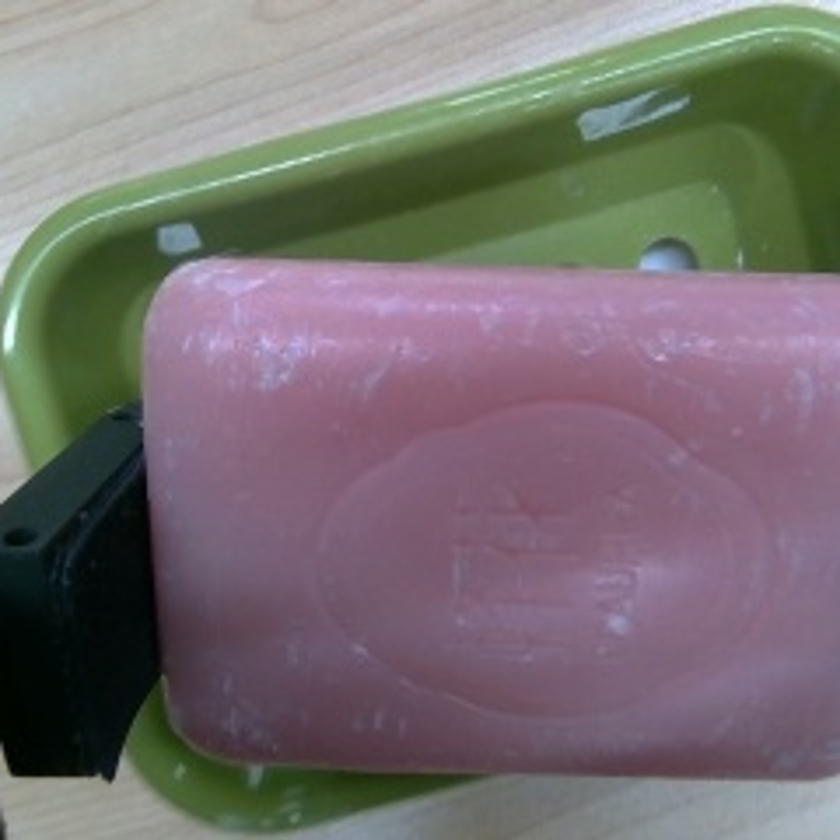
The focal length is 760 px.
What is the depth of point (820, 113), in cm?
10.5
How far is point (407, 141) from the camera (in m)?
0.099
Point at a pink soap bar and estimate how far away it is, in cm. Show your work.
Pixel: (544, 491)
Edges: (538, 770), (554, 270)
Span in the image = sqrt((554 - 538)^2 + (770 - 270)^2) = 500 px
True span ≈ 5.0 cm
Depth = focal length * true span / span in the image = 760 * 5.0 / 500 = 7.6 cm
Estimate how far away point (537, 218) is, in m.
0.125
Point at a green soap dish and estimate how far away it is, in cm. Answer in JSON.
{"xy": [722, 141], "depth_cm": 12.0}
